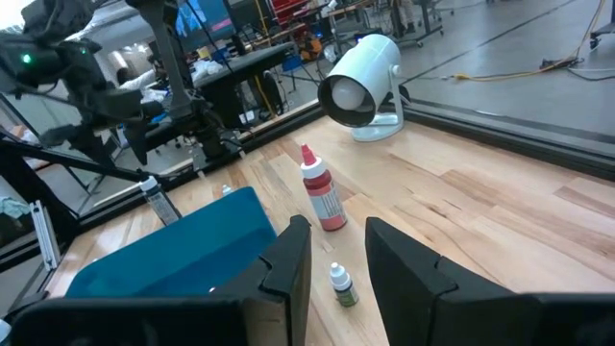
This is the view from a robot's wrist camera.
Which sits nearest the claw tips: the blue bin near 193,255 or the red cap near 306,152? Reply in plain English.
Among the blue bin near 193,255 and the red cap near 306,152, the end effector's fingertips are closer to the red cap.
Are my fingertips within 15 inches of the red-tipped bottle near 319,183?
Yes
